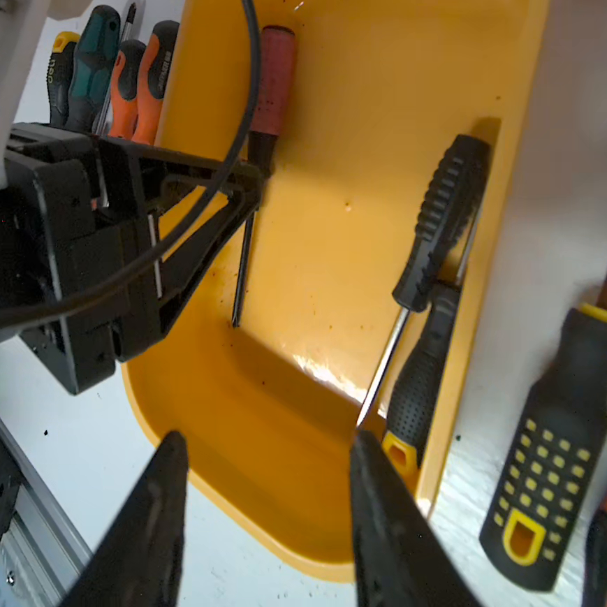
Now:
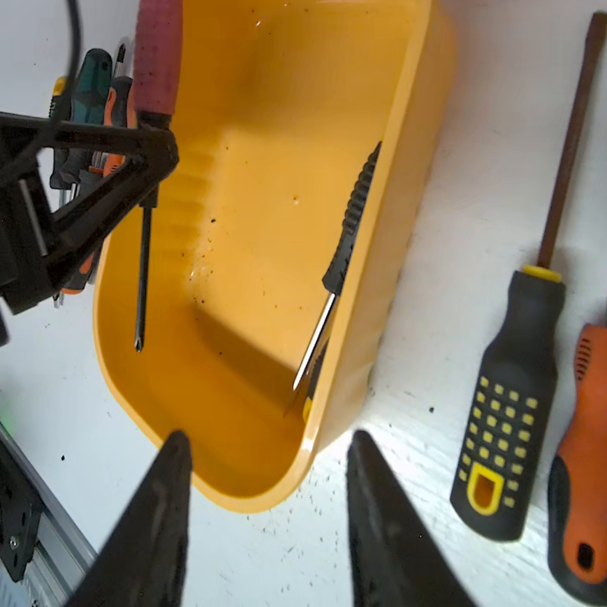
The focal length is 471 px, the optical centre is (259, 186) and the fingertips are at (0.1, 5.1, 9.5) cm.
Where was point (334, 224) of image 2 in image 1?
[405, 231]
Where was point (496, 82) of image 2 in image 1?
[566, 98]
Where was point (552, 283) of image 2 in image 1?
out of view
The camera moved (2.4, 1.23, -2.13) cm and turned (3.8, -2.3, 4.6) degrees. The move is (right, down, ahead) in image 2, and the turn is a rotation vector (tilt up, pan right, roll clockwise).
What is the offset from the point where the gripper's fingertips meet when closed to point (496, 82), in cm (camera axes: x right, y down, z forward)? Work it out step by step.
Same point in image 1: (566, 98)
Lens distortion: small
With the camera's turn undone = (566, 98) rotated by (-3.8, 2.3, -4.6) degrees = (583, 103)
Parallax in x = 583 - 496 = 87 px
Pixels from centre = 583 - 259 = 324 px
Depth = (focal length · move right - pixels from centre · move ahead) / parallax = (471 · 2.4 - 324 · (-2.13)) / 87 = (1130.4 - (-690.12)) / 87 = 1820.52 / 87 = 20.9 cm
Right of the camera ≈ 10.5 cm
Down from the camera ≈ -4.3 cm
From the fingertips = (right, down, depth) - fingertips = (10.5, -4.3, 20.9) - (0.1, 5.1, 9.5) = (10.4, -9.4, 11.4) cm
Would closing now pinch that exact spot? no
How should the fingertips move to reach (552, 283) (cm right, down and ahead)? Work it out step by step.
Same point in image 1: out of view, so can't triangulate
Depth ≈ 17.6 cm
Right of the camera ≈ 11.0 cm
Down from the camera ≈ 3.4 cm
From the fingertips = (right, down, depth) - fingertips = (11.0, 3.4, 17.6) - (0.1, 5.1, 9.5) = (10.9, -1.7, 8.1) cm
Would closing now pinch that exact spot? no
